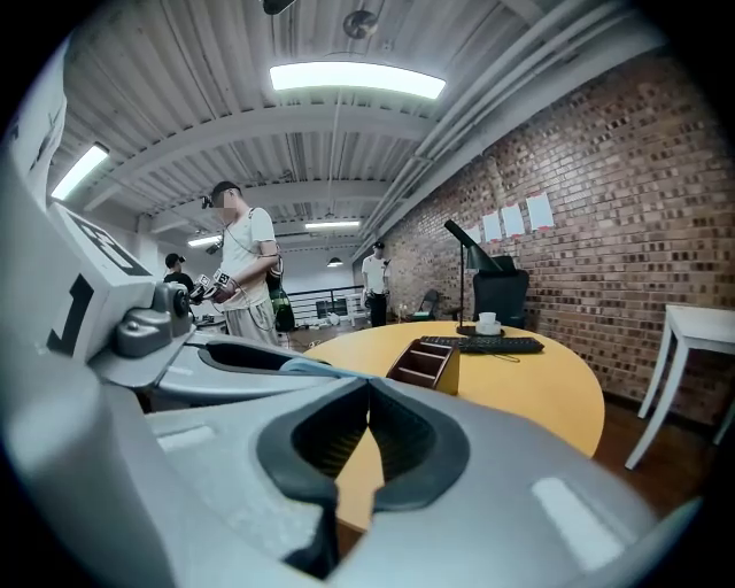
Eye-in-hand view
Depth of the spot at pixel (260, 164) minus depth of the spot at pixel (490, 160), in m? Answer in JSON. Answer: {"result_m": 0.67}
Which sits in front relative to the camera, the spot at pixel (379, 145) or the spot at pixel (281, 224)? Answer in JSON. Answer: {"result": "spot at pixel (379, 145)"}
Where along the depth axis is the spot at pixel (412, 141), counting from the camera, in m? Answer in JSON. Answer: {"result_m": 2.04}
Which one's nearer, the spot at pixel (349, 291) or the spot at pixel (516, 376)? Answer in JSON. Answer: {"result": "spot at pixel (516, 376)"}
